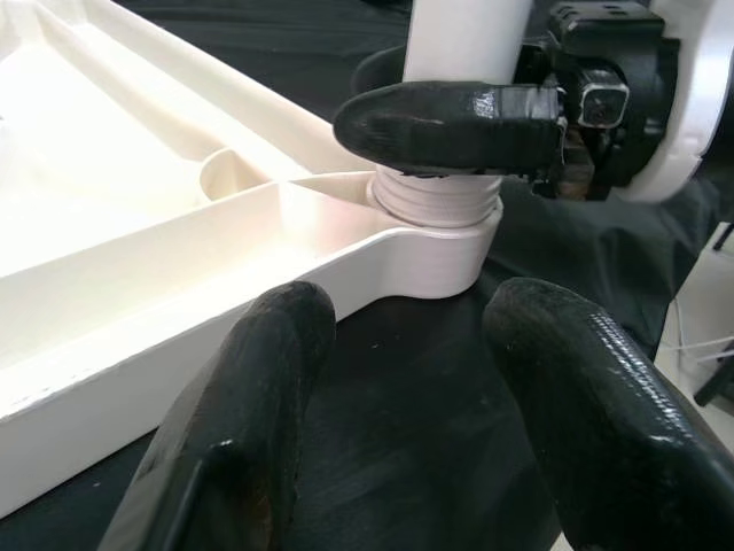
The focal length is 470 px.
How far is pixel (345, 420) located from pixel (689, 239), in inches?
8 in
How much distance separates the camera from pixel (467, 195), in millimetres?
158 mm
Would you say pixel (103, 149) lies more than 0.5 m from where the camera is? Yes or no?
No
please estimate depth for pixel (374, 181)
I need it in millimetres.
172 mm
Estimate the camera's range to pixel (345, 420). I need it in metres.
0.14 m
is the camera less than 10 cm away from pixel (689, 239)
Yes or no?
No
